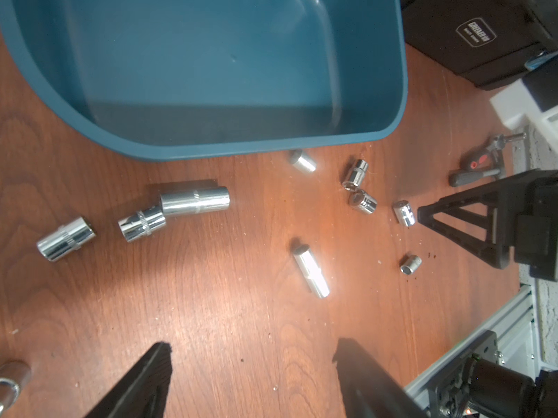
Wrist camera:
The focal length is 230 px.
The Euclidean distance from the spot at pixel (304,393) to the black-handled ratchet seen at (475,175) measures 396 millimetres.
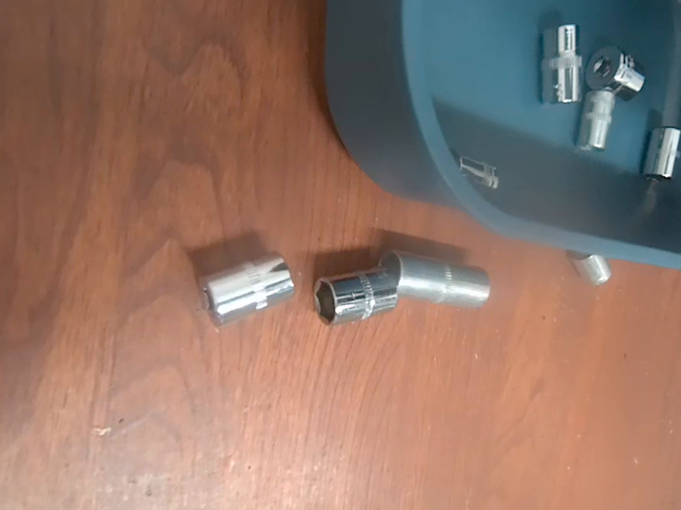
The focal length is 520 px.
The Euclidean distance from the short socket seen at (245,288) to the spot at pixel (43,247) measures 52 millimetres.
